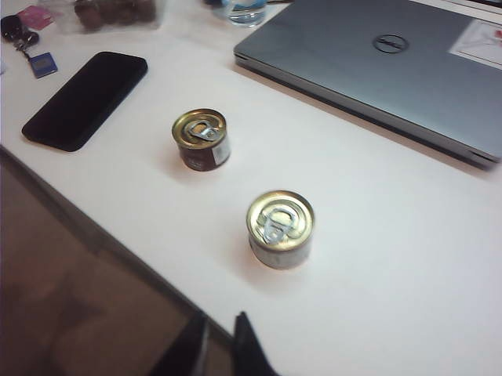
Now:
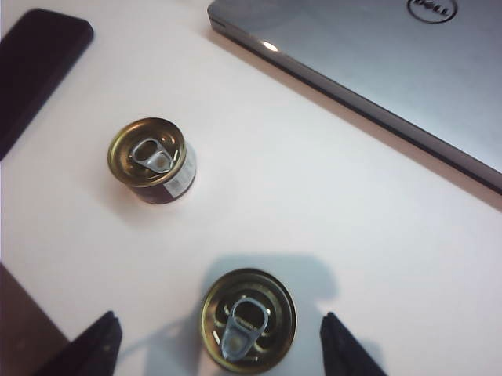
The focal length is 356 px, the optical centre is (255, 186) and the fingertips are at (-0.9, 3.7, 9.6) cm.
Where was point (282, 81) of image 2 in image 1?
[288, 94]
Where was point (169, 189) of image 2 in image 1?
[214, 154]
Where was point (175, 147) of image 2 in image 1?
[219, 127]
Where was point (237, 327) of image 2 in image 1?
[273, 224]
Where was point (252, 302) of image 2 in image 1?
[283, 210]
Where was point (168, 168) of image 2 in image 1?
[215, 137]
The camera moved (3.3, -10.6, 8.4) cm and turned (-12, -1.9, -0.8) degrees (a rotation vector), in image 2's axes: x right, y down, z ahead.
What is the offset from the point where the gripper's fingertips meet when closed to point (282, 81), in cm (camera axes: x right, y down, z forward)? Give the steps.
In image 1: (288, 94)
Lens distortion: small
With the camera's turn undone = (288, 94) rotated by (12, 1.9, 0.8) degrees = (305, 9)
Shift in y = 9 − 81 = -72 px
Pixels from centre = 9 − 186 = -177 px
Depth = (focal length × move down − pixels from centre × move ahead) / shift = (356 × (-10.6) − (-177) × 8.4) / (-72) = (-3773.6 − (-1486.8)) / (-72) = -2286.8 / (-72) = 31.8 cm
Right of the camera = (x − centre x) × depth / focal length = (282 − 255) × 31.8 / 356 = 2.4 cm
Down from the camera = (y − centre y) × depth / focal length = (81 − 186) × 31.8 / 356 = -9.4 cm
Offset = (right, down, depth) − fingertips = (2.4, -9.4, 31.8) − (-0.9, 3.7, 9.6) = (3.3, -13.1, 22.2) cm
Is that point where the fingertips would close? no
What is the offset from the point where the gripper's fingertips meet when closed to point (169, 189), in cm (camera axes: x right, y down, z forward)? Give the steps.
In image 1: (214, 154)
Lens distortion: small
With the camera's turn undone = (214, 154) rotated by (12, 1.9, 0.8) degrees = (225, 76)
Shift in y = 76 − 189 = -113 px
Pixels from centre = 76 − 186 = -110 px
Depth = (focal length × move down − pixels from centre × move ahead) / shift = (356 × (-10.6) − (-110) × 8.4) / (-113) = (-3773.6 − (-924)) / (-113) = -2849.6 / (-113) = 25.2 cm
Right of the camera = (x − centre x) × depth / focal length = (169 − 255) × 25.2 / 356 = -6.1 cm
Down from the camera = (y − centre y) × depth / focal length = (189 − 186) × 25.2 / 356 = 0.2 cm
Offset = (right, down, depth) − fingertips = (-6.1, 0.2, 25.2) − (-0.9, 3.7, 9.6) = (-5.2, -3.5, 15.6) cm
Is that point where the fingertips would close? no
